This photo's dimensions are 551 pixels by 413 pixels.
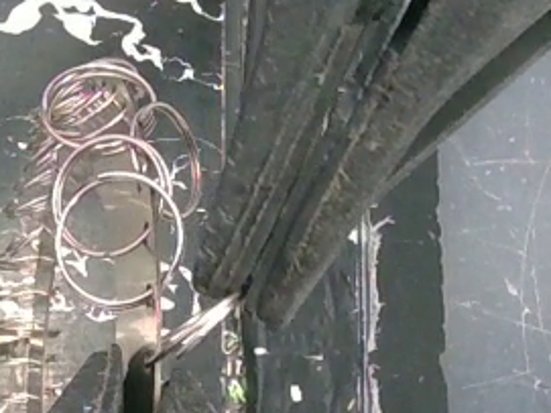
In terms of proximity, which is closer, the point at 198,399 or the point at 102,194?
the point at 198,399

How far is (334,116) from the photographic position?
0.11m

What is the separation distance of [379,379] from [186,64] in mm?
193

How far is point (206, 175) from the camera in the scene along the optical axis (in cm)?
40.3

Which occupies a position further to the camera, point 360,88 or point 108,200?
point 108,200

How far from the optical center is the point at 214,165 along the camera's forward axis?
406mm

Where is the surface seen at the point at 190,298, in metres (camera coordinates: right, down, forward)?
(-0.041, 0.044, 0.381)

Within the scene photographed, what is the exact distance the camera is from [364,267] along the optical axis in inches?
17.31

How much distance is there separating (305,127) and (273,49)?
0.01m

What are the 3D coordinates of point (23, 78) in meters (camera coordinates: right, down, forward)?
(-0.117, -0.060, 0.364)

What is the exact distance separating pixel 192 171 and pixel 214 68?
0.193 feet

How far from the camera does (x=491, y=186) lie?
504 millimetres

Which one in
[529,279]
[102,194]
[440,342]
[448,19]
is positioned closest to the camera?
[448,19]

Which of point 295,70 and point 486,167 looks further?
point 486,167

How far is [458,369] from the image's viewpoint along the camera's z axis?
459 millimetres

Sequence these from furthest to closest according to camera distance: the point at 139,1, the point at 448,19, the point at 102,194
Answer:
the point at 139,1
the point at 102,194
the point at 448,19

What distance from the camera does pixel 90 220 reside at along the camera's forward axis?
1.187 ft

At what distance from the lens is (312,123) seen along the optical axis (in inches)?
4.45

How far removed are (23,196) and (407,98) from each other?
276mm

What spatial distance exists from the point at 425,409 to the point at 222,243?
347mm

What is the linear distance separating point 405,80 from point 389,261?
0.35m

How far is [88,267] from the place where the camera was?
35.6cm

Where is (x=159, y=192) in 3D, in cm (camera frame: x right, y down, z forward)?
(-5.5, -0.7, 37.8)
